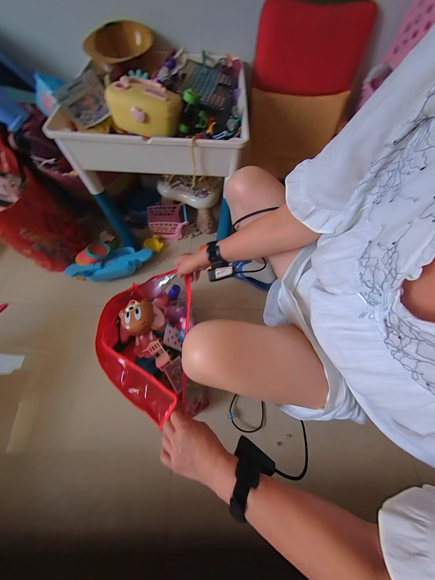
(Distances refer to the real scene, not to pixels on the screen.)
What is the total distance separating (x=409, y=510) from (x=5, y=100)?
1309 mm

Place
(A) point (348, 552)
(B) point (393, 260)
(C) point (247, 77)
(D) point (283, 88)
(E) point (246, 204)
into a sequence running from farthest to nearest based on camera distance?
(D) point (283, 88), (C) point (247, 77), (E) point (246, 204), (A) point (348, 552), (B) point (393, 260)

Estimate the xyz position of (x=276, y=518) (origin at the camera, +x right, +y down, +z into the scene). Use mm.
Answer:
(77, 300, 243)

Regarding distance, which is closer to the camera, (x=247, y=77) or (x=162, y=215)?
(x=247, y=77)

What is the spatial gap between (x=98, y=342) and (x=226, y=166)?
0.590 metres

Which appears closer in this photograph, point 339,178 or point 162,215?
point 339,178

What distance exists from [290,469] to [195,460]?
0.449 m

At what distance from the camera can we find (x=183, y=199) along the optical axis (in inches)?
32.89

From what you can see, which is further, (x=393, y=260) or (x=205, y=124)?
(x=205, y=124)

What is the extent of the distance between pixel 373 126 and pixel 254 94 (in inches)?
31.02

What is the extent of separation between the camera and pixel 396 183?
16.8 cm

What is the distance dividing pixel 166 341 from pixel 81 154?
549 millimetres

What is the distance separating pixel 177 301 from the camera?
2.110ft

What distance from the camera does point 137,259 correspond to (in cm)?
81.4

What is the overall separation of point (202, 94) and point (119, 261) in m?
0.660

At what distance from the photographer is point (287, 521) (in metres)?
0.235

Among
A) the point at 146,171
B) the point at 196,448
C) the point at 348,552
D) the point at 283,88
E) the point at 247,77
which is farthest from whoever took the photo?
the point at 283,88

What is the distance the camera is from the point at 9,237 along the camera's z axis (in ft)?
2.040

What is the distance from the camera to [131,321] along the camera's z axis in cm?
49.9

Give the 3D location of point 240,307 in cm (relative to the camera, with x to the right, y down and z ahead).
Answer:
(10.3, 7.7, 81.9)

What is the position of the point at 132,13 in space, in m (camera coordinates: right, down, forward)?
(-0.254, -0.825, 0.552)

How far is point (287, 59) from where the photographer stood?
643 mm

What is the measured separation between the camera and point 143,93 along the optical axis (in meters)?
0.467
